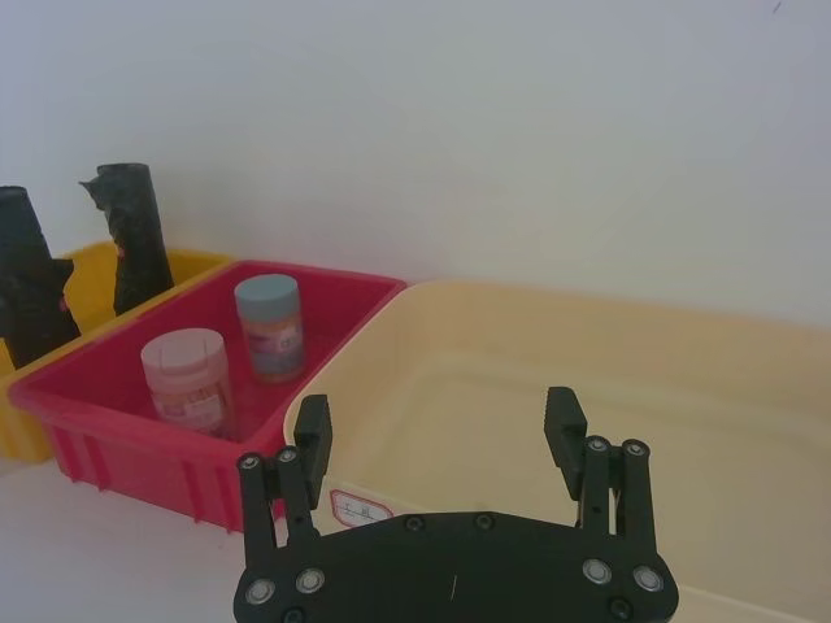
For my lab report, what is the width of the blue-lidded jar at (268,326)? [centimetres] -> A grasp on the blue-lidded jar at (268,326) requires a jaw opening of about 4.7 cm.
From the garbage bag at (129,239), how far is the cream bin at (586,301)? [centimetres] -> The real-world distance between the garbage bag at (129,239) and the cream bin at (586,301) is approximately 39.4 cm.
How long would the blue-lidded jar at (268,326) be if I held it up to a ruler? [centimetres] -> The estimated length of the blue-lidded jar at (268,326) is 8.7 cm.
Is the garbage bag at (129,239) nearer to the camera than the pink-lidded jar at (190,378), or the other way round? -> Between the pink-lidded jar at (190,378) and the garbage bag at (129,239), the one more in the foreground is the pink-lidded jar.
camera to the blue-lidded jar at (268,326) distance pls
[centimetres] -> The distance from the camera to the blue-lidded jar at (268,326) is 39.8 cm.
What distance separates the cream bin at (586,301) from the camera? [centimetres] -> Looking through the camera, the cream bin at (586,301) is about 40.0 cm away.
